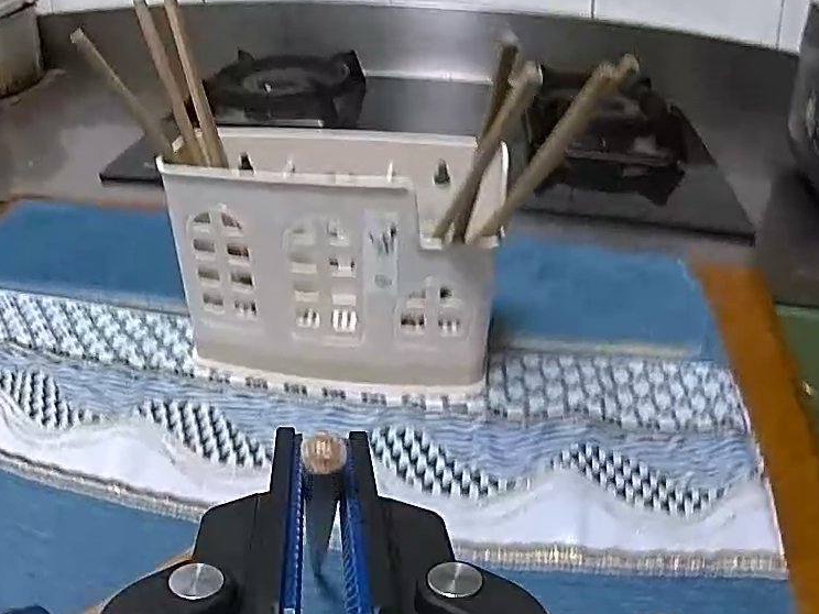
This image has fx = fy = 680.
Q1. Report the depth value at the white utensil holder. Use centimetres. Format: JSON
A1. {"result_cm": 38}

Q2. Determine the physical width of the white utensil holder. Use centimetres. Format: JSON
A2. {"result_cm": 18}

